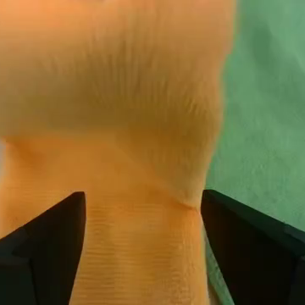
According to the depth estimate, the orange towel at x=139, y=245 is 12.5 cm from the camera.
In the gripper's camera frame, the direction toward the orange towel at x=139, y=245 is down.
